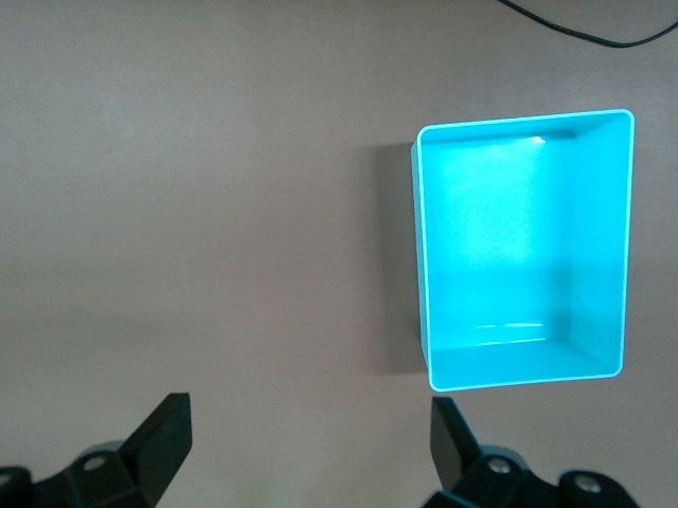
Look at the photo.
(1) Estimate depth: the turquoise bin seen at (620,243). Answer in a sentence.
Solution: I'd estimate 0.481 meters.
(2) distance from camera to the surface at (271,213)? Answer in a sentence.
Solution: The camera is 0.566 meters from the surface at (271,213).
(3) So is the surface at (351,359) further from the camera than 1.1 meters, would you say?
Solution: No.
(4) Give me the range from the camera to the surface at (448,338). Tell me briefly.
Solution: Approximately 0.598 meters.
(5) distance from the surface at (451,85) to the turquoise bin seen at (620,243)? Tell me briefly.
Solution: 0.285 meters or so.
